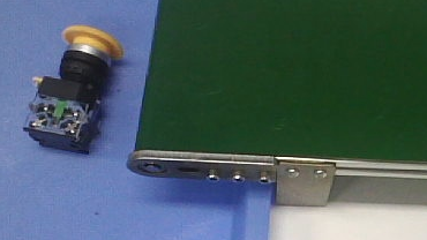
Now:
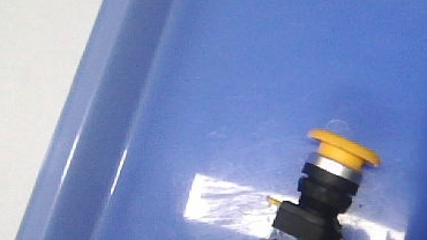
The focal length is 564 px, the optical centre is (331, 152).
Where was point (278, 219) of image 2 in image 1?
[41, 88]
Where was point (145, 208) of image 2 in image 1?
out of view
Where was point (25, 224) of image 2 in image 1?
out of view
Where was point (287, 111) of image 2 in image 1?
[53, 38]
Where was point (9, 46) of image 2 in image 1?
out of view
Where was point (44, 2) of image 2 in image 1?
out of view
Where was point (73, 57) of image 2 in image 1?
out of view
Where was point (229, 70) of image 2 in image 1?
[2, 19]
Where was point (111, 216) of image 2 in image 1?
out of view
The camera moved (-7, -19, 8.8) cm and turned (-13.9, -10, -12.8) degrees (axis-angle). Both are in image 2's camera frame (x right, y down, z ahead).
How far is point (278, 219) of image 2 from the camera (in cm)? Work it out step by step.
Match in image 1: (41, 88)
Lens distortion: small
With the camera's turn undone = (41, 88) rotated by (13.9, 10, 12.8) degrees = (177, -101)
Parallax in y = -101 - 219 = -320 px
Pixels from centre = -101 - 152 = -253 px
Depth = (focal length × move down - pixels from centre × move ahead) / parallax = (564 × (-19) - (-253) × 8.8) / (-320) = (-10716 - (-2226.4)) / (-320) = -8489.6 / (-320) = 26.5 cm
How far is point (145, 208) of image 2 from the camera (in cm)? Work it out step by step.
Match in image 1: out of view, so can't triangulate
Estimated depth ≈ 29.7 cm
